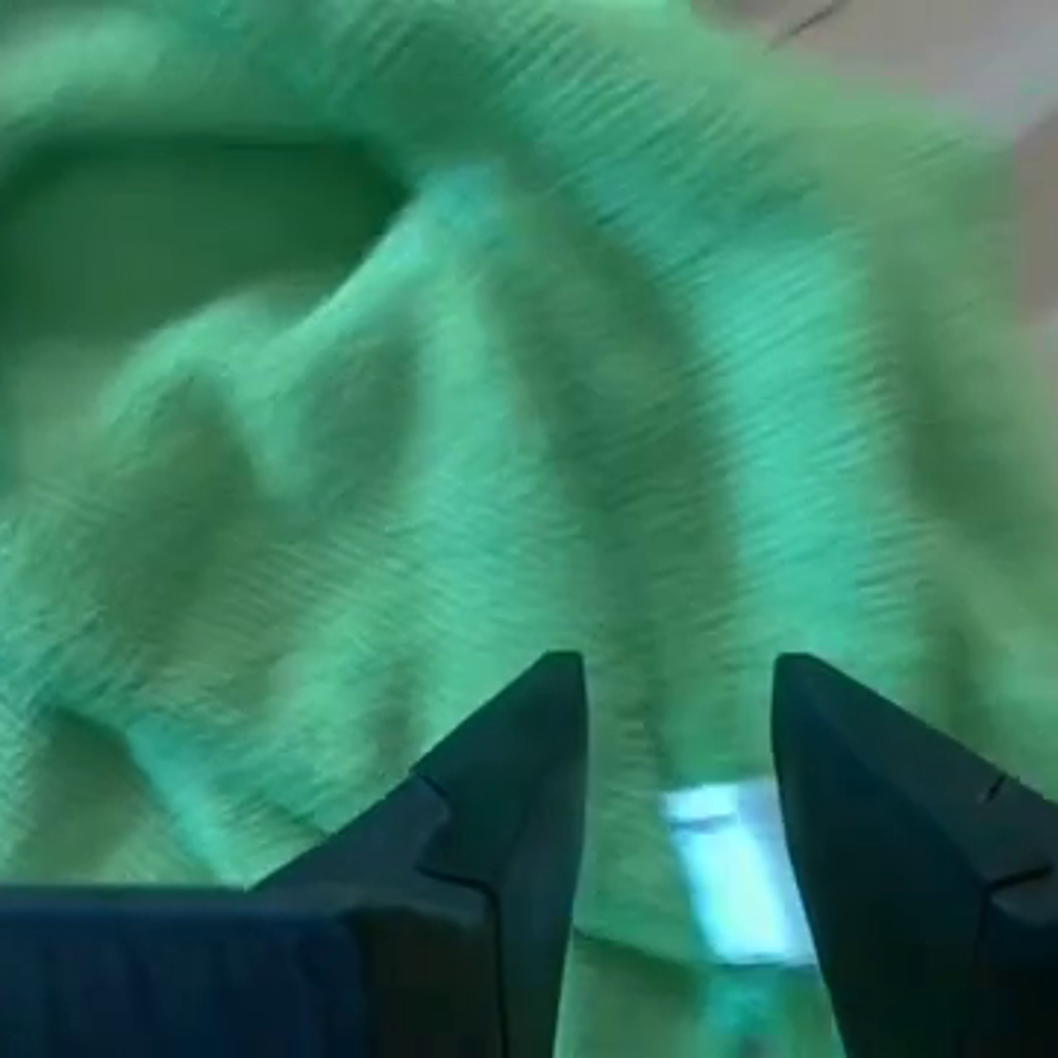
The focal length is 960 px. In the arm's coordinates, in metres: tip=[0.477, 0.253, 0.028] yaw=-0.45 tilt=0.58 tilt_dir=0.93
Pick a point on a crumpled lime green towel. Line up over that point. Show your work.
Crumpled lime green towel: at (392, 383)
Going straight down, the gripper lands at: (682, 705)
Error right in the image ≈ -0.035 m
Error up in the image ≈ 0.038 m
Image right, in the arm's axes = (cos(yaw), sin(yaw)) = (cos(-0.45), sin(-0.45)) = (0.900, -0.435)
Image up, in the arm's axes = (-sin(yaw), cos(yaw)) = (0.435, 0.900)
Move = error right × image right + error up × image up = -0.035 × (0.900, -0.435) + 0.038 × (0.435, 0.900) = (-0.015, 0.049) m
New position = tip + move = (0.477, 0.253) + (-0.015, 0.049) = (0.462, 0.302) m
Length of the move = √((-0.015)² + 0.049²) = 0.051 m
Lined up before the move (within 0.02 m)? 0.051 ≥ 0.02, so no
